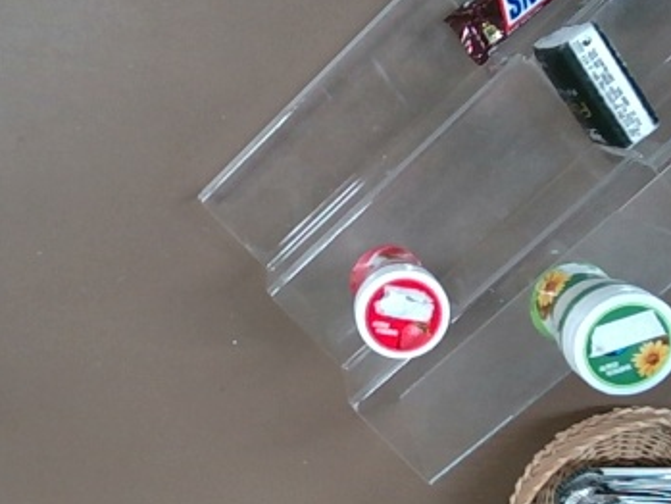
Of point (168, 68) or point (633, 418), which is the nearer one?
point (168, 68)

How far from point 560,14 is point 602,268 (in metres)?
0.183

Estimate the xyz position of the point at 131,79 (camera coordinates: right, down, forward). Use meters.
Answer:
(-0.149, -0.125, 0.555)

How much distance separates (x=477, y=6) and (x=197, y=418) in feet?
1.223

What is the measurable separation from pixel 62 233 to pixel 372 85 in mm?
260

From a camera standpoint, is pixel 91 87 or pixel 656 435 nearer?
pixel 91 87

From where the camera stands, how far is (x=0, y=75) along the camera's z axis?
1.808 feet

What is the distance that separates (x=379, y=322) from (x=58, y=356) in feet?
1.047

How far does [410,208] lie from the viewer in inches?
23.04

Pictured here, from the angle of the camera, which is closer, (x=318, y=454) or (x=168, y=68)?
(x=168, y=68)

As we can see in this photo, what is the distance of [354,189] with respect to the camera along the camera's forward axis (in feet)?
1.887

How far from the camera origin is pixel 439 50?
56.2 cm

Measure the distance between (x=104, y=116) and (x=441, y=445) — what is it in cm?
35.3

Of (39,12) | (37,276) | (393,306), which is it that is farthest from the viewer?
(37,276)

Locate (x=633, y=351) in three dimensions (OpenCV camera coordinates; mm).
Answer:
(145, 49, 383)

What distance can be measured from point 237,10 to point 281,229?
161 mm

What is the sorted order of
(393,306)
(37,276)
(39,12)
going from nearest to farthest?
(393,306)
(39,12)
(37,276)

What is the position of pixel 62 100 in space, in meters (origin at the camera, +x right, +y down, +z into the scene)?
(-0.201, -0.111, 0.556)

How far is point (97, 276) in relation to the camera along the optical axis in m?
0.586

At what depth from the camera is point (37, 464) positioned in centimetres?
61.8

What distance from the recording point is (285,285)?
56.4cm

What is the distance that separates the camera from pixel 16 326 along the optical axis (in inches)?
23.30

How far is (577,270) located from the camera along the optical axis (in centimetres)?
44.8
